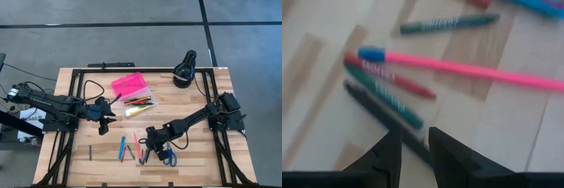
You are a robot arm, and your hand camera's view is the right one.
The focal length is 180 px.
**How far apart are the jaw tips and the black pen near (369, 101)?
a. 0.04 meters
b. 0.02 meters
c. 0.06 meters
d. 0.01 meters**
c

